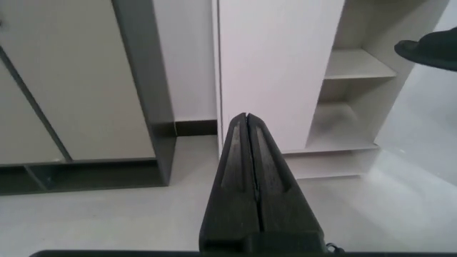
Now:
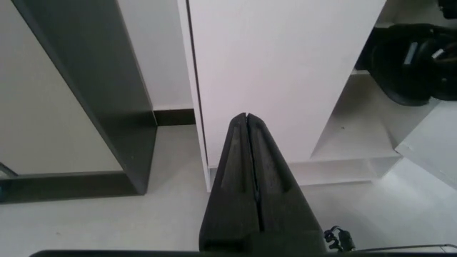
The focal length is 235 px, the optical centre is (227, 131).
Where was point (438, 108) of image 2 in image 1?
[396, 103]
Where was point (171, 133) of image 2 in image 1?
[188, 142]
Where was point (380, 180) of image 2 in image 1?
[367, 175]
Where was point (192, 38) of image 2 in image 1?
[219, 47]
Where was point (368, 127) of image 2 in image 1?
[351, 128]
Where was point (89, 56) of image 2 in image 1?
[144, 65]
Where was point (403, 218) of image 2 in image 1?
[389, 204]
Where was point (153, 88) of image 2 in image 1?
[177, 102]
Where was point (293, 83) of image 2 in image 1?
[286, 80]
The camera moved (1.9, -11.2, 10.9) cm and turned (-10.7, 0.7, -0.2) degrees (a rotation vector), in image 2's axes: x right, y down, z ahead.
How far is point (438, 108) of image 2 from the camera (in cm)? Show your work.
In image 1: (396, 103)
Lens distortion: small
With the camera's turn undone = (396, 103) rotated by (10.7, -0.7, 0.2) degrees = (399, 58)
Shift in y = 58 - 108 = -50 px
Pixels from centre = 58 - 131 = -73 px
Depth = (focal length × move down - pixels from centre × move ahead) / shift = (235 × (-11.2) - (-73) × 10.9) / (-50) = (-2632 - (-795.7)) / (-50) = -1836.3 / (-50) = 36.7 cm
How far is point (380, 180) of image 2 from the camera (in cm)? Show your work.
In image 1: (367, 175)
Lens distortion: small
With the camera's turn undone = (367, 175) rotated by (10.7, -0.7, 0.2) degrees = (361, 131)
Shift in y = 131 - 180 = -49 px
Pixels from centre = 131 - 131 = 0 px
Depth = (focal length × move down - pixels from centre × move ahead) / shift = (235 × (-11.2) - 0 × 10.9) / (-49) = (-2632 - 0) / (-49) = -2632 / (-49) = 53.7 cm
